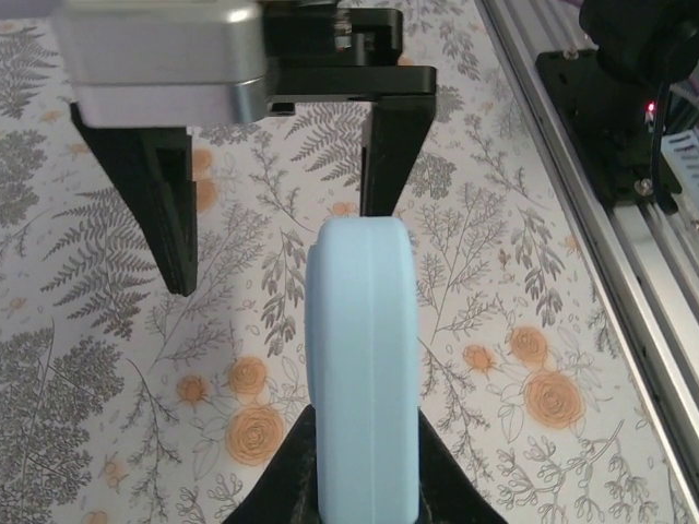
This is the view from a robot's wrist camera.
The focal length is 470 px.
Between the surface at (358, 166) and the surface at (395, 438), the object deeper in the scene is the surface at (358, 166).
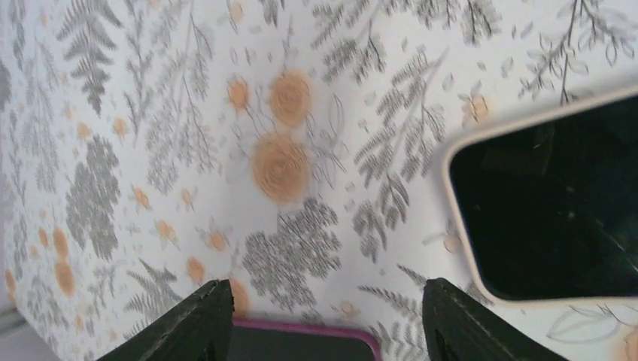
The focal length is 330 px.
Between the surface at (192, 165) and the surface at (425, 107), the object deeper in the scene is the surface at (192, 165).
